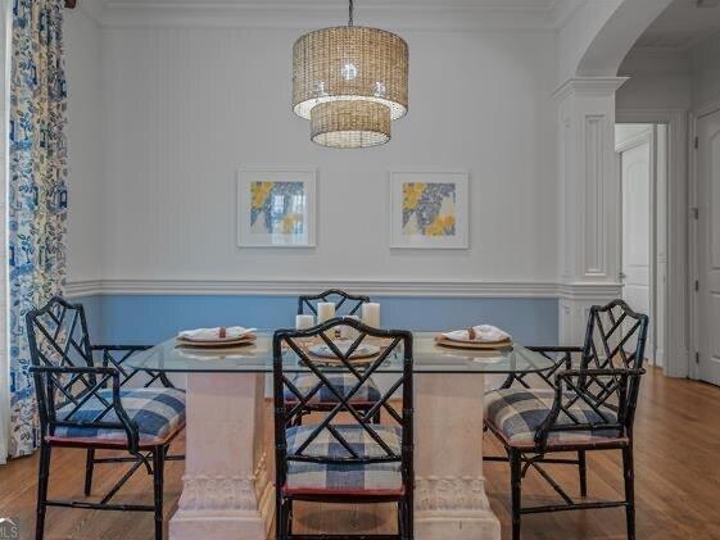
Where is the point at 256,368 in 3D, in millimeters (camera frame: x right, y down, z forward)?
(-357, 339, 1916)

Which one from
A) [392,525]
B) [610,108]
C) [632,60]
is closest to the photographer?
[392,525]

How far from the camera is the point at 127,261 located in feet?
13.4

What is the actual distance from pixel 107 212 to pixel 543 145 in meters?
3.26

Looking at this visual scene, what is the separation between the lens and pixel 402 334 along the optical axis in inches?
65.5

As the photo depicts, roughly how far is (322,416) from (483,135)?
91.8 inches

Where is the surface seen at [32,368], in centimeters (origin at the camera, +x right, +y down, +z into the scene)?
(-118, 35, 199)

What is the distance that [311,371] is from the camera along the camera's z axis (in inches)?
68.1

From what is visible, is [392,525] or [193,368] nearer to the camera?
[193,368]

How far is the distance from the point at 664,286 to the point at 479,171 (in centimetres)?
234

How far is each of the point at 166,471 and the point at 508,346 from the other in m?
1.84

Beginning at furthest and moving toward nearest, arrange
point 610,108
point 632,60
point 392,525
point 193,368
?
point 632,60, point 610,108, point 392,525, point 193,368

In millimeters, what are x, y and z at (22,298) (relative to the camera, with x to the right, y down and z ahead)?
(-1800, 151, 2953)

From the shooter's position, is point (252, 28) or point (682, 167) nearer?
point (252, 28)

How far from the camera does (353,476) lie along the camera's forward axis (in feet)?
5.62

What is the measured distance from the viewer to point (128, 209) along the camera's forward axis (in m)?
4.09

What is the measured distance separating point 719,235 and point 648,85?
1462 millimetres

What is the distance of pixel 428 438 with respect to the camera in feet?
7.12

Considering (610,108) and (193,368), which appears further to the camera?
(610,108)

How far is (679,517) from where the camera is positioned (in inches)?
93.5

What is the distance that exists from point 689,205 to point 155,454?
492 centimetres

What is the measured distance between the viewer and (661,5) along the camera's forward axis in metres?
3.24

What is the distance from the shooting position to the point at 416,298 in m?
4.17
